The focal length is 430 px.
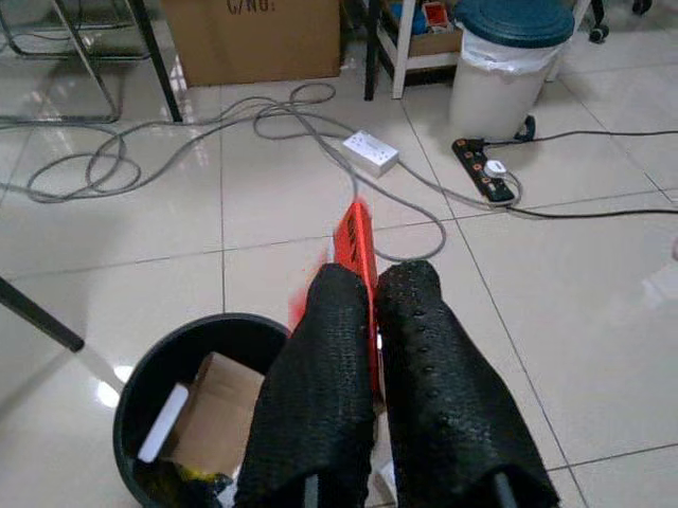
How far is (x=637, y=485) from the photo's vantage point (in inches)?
26.92

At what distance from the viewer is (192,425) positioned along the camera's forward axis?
1.903ft

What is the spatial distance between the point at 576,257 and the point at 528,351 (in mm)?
276

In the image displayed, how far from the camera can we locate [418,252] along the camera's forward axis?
964 millimetres

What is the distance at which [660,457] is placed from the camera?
70.7 cm

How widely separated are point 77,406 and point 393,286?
0.876m

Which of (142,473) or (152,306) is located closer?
(142,473)

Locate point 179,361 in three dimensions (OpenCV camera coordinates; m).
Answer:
(-0.225, 0.158, 0.605)

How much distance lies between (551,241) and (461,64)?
1.608ft

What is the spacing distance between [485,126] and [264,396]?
1196 mm

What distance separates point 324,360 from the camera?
0.062 metres

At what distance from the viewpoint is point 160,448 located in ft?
1.711

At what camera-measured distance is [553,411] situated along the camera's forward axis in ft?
2.468

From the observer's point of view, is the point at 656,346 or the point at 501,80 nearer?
the point at 656,346

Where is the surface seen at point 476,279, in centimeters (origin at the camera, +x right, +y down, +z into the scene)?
(29.3, 6.5, 91.8)

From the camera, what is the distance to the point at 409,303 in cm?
7.4

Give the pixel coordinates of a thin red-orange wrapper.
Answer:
[359,249]

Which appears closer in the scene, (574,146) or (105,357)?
(105,357)
